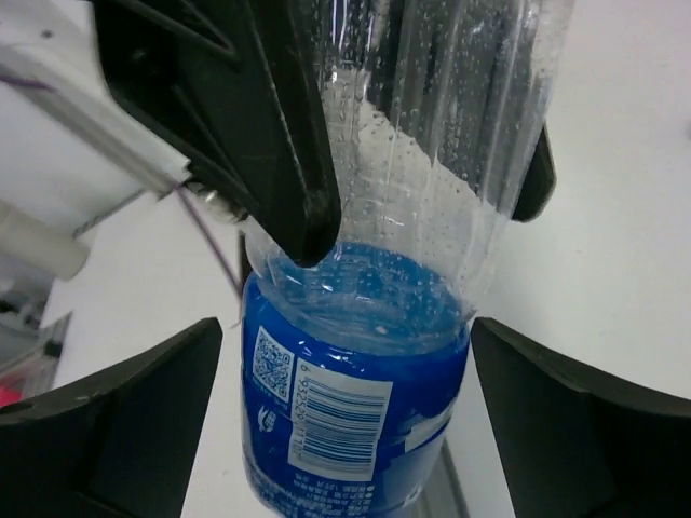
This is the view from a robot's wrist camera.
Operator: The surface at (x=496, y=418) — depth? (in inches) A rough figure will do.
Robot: 5
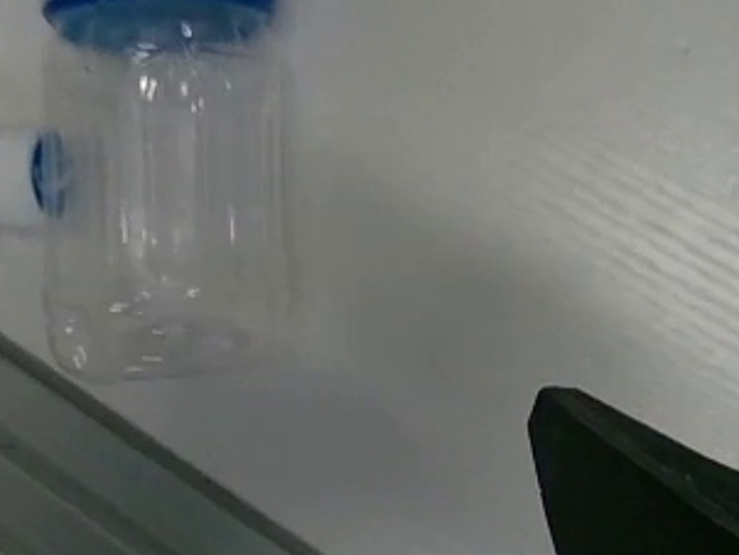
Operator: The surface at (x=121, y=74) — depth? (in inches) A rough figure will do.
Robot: 10
